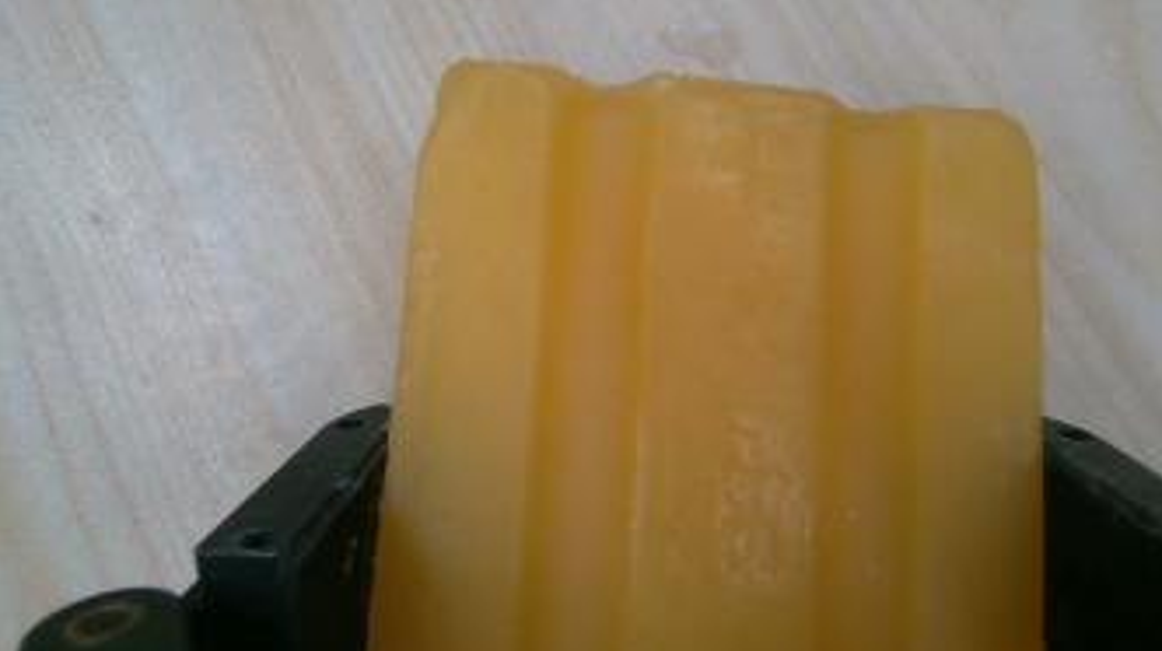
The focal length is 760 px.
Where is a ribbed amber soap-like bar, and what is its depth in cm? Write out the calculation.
Position in the image: (708, 607)
Edges: (393, 435), (1037, 435)
Apparent size = 1037 − 393 = 644 px
Actual size ≈ 6.3 cm
Distance from the camera = focal length × actual size ÷ apparent size = 760 × 6.3 ÷ 644 = 7.4 cm
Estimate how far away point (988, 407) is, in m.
0.075
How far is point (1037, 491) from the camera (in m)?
0.075
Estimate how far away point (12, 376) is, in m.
0.105
